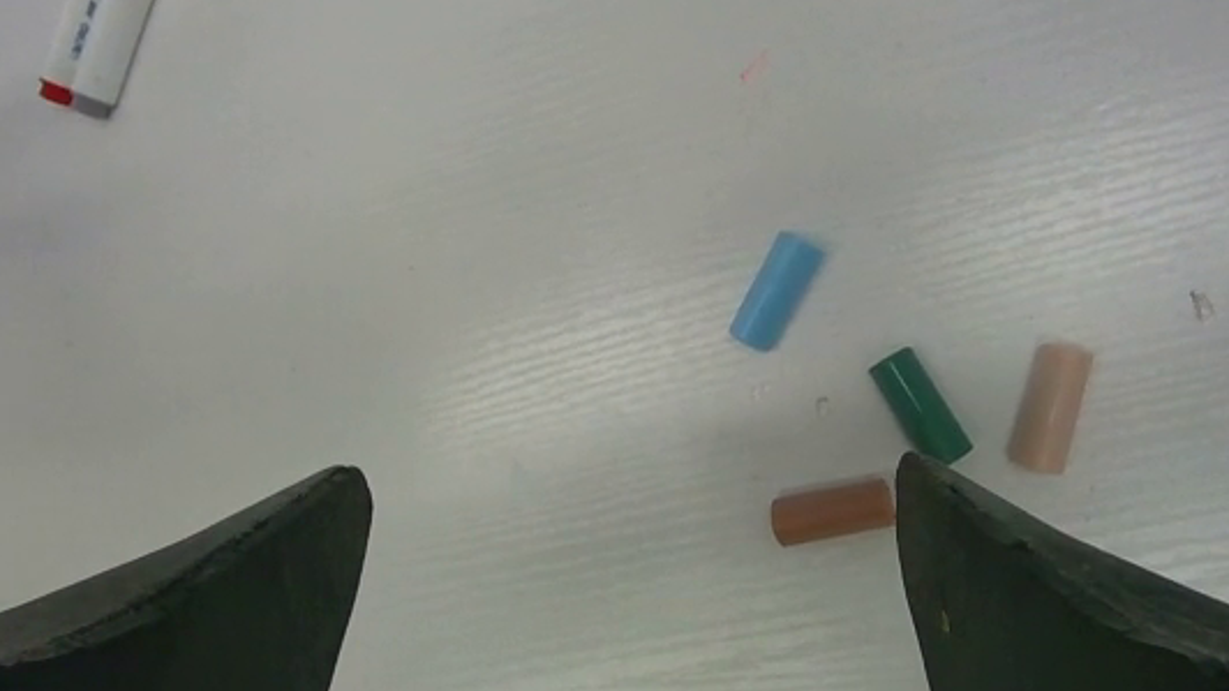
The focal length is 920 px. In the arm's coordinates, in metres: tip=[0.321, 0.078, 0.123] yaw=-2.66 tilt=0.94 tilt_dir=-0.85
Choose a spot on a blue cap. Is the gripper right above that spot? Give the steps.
Blue cap: at (791, 264)
Where the gripper would land: (757, 447)
Gap right in the image ~ 0.011 m
Gap up in the image ~ 0.047 m
Image right, in the arm's axes = (cos(yaw), sin(yaw)) = (cos(-2.66), sin(-2.66)) = (-0.886, -0.463)
Image up, in the arm's axes = (-sin(yaw), cos(yaw)) = (0.463, -0.886)
Move = gap right * image right + gap up * image up = 0.011 * (-0.886, -0.463) + 0.047 * (0.463, -0.886) = (0.012, -0.047) m
Target = tip + move = (0.321, 0.078) + (0.012, -0.047) = (0.333, 0.031) m
Length of the move = sqrt(0.012**2 + (-0.047)**2) = 0.049 m
Lined up (within 0.02 m)? 0.049 >= 0.02, so no
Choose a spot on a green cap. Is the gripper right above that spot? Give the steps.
Green cap: at (925, 417)
Where the gripper would land: (757, 447)
Gap right in the image ~ 0.044 m
Gap up in the image ~ 0.008 m
Image right, in the arm's axes = (cos(yaw), sin(yaw)) = (cos(-2.66), sin(-2.66)) = (-0.886, -0.463)
Image up, in the arm's axes = (-sin(yaw), cos(yaw)) = (0.463, -0.886)
Move = gap right * image right + gap up * image up = 0.044 * (-0.886, -0.463) + 0.008 * (0.463, -0.886) = (-0.035, -0.027) m
Target = tip + move = (0.321, 0.078) + (-0.035, -0.027) = (0.286, 0.051) m
Length of the move = sqrt((-0.035)**2 + (-0.027)**2) = 0.044 m
Lined up (within 0.02 m)? 0.044 >= 0.02, so no
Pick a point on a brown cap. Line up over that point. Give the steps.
Brown cap: at (1043, 433)
Where the gripper would land: (757, 447)
Gap right in the image ~ 0.070 m
Gap up in the image ~ 0.004 m
Image right, in the arm's axes = (cos(yaw), sin(yaw)) = (cos(-2.66), sin(-2.66)) = (-0.886, -0.463)
Image up, in the arm's axes = (-sin(yaw), cos(yaw)) = (0.463, -0.886)
Move = gap right * image right + gap up * image up = 0.070 * (-0.886, -0.463) + 0.004 * (0.463, -0.886) = (-0.060, -0.036) m
Target = tip + move = (0.321, 0.078) + (-0.060, -0.036) = (0.261, 0.042) m
Length of the move = sqrt((-0.060)**2 + (-0.036)**2) = 0.070 m
Lined up before moving (within 0.02 m)? 0.070 >= 0.02, so no
